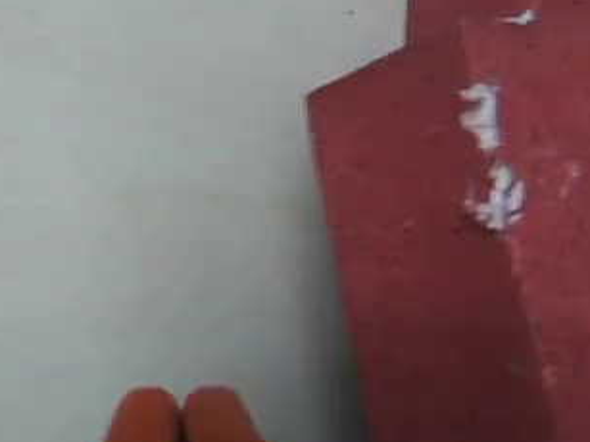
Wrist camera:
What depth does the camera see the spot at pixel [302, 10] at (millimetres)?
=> That's 274 mm.
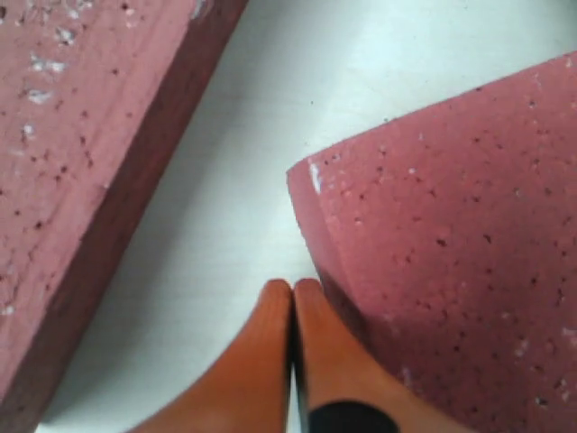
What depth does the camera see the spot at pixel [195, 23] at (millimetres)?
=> That's 98 mm.
